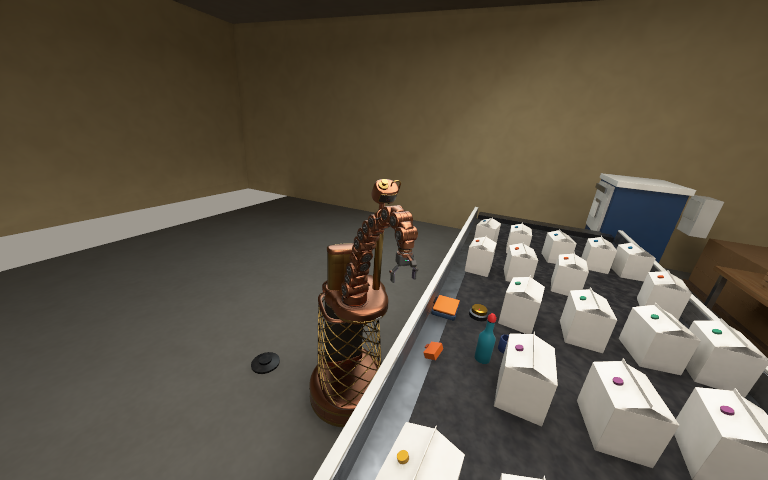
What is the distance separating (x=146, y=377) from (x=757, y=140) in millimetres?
7610

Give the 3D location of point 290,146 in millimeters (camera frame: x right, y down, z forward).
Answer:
(-2273, -2273, 7154)

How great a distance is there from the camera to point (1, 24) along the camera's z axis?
3867mm

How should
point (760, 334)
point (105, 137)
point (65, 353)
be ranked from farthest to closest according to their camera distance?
point (105, 137) → point (760, 334) → point (65, 353)

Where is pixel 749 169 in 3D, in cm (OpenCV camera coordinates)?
(521.7, -100.6, 420.1)

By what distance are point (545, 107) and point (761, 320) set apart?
12.424 ft

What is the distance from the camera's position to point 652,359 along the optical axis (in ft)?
4.729

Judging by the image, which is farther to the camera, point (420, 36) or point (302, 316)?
point (420, 36)

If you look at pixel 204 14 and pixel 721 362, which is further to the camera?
pixel 204 14

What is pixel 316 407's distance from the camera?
1983mm

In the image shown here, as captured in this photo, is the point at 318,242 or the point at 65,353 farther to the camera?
the point at 318,242

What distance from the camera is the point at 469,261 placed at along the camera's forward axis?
228.7 cm

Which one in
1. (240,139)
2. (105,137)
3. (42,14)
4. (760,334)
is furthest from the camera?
(240,139)

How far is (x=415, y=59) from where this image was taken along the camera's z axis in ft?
17.948

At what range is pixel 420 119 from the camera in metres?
5.765

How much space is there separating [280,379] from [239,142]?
23.013 feet

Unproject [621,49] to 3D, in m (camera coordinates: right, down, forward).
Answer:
(3.502, -2.809, 4.340)

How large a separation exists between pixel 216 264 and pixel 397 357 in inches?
139.35

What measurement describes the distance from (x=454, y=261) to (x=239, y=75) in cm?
743.2

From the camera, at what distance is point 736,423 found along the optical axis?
36.78 inches

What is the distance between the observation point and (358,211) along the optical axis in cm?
678.7

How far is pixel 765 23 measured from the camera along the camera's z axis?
147.43 inches

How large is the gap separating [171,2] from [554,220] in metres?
8.251
